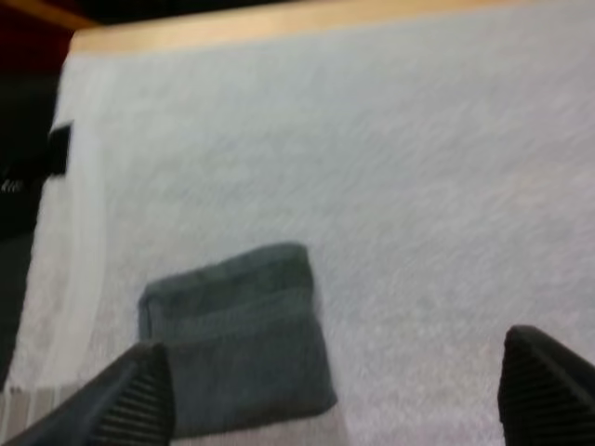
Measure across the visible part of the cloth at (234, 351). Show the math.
Physical size ~ 13.5 cm
Edges: (217, 264), (250, 427)
Apparent size = sqrt((250 - 217)**2 + (427 - 264)**2) = 166 px
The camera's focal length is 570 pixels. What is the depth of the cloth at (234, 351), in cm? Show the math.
Distance from the camera = focal length * physical size / apparent size = 570 * 13.5 / 166 = 46.4 cm
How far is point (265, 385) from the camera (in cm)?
42.0
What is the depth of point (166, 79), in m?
0.632
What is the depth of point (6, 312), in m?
0.495
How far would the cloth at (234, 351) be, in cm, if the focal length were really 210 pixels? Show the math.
Distance from the camera = focal length * physical size / apparent size = 210 * 13.5 / 166 = 17.1 cm
